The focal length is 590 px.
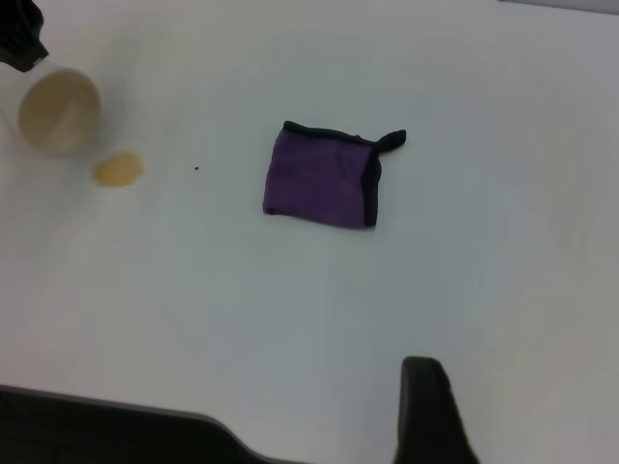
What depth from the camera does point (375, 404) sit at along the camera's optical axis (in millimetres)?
473

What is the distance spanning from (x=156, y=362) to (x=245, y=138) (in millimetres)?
255

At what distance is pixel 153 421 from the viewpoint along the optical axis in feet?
1.515

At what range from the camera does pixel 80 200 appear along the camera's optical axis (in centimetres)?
57.4

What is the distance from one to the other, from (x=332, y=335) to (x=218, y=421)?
0.117 m

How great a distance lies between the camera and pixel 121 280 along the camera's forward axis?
20.79 inches

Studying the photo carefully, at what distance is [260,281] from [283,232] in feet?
0.187

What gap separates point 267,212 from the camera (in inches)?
22.43

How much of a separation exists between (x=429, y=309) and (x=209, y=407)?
20.5 centimetres

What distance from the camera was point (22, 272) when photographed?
1.742 feet

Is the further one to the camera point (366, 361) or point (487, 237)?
point (487, 237)

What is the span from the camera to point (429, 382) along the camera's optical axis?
11.0 centimetres

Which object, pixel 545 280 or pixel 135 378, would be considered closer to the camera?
pixel 135 378

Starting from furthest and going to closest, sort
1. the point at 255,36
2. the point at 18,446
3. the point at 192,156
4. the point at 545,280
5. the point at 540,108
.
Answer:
the point at 255,36, the point at 540,108, the point at 192,156, the point at 545,280, the point at 18,446

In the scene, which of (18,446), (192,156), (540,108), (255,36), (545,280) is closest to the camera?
(18,446)

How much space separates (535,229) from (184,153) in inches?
14.05

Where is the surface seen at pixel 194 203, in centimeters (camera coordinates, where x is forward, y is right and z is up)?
(57.5, -10.7, 3.3)

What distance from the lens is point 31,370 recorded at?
482mm

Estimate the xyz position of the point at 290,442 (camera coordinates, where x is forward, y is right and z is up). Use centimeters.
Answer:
(45.6, -1.0, -15.9)

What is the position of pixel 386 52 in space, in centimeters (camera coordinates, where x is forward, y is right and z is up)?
(69.9, 9.7, 21.8)

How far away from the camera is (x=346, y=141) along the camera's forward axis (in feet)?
2.014

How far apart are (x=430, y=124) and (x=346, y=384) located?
1.007ft
